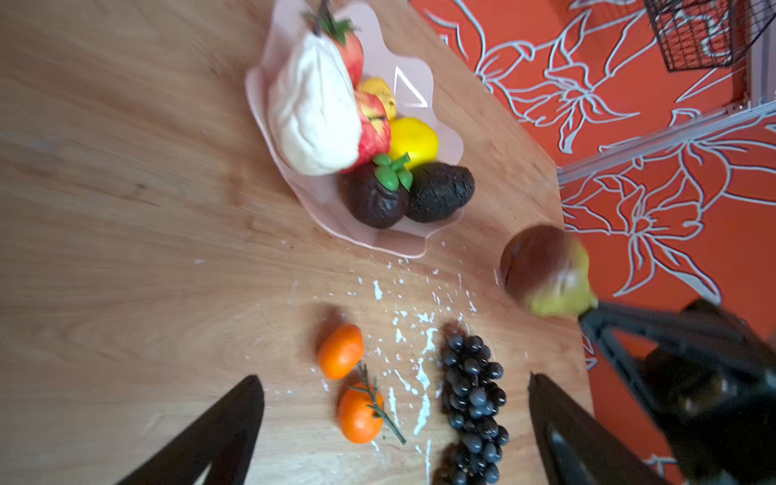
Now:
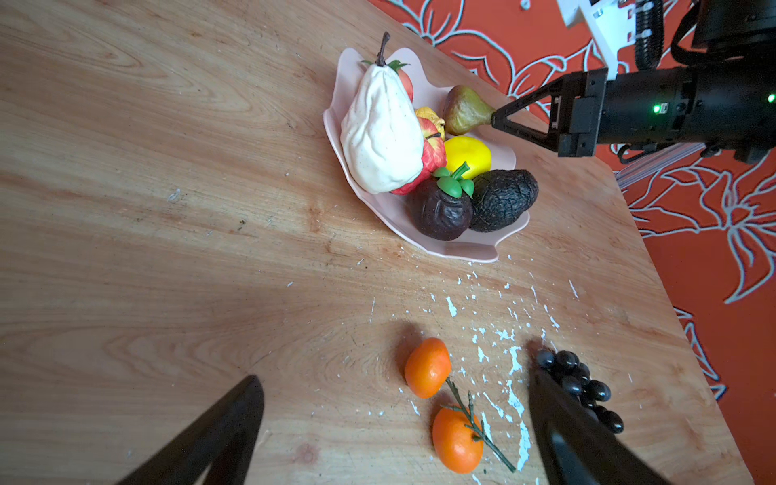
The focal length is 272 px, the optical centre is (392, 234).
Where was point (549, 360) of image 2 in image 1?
[459, 343]
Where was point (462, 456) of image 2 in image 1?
[362, 430]
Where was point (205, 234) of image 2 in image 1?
[87, 197]
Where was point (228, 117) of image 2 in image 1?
[127, 47]
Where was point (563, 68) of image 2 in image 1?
[530, 57]
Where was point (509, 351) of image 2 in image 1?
[426, 333]
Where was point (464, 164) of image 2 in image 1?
[406, 155]
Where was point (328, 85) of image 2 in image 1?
[270, 26]
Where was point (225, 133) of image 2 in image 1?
[122, 69]
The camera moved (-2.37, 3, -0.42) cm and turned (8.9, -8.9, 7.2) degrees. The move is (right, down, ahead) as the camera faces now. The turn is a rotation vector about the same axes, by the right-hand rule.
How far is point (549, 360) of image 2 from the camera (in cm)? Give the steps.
Match in image 1: (459, 343)
Lens distortion: small
Without the rotation = (459, 343) rotated by (-8.9, 8.9, -7.2) degrees = (532, 390)
Shift in y = 390 − 360 = 30 px
Pixels from centre = 390 − 234 = 156 px
Depth = (focal length × move down − pixels from centre × move ahead) / shift = (272 × 3 − 156 × (-0.42)) / 30 = (816 − (-65.52)) / 30 = 881.52 / 30 = 29.4 cm
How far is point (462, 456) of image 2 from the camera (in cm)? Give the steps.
Match in image 1: (362, 430)
Lens distortion: small, but non-square pixels can throw off triangulation
Depth ≈ 20.2 cm
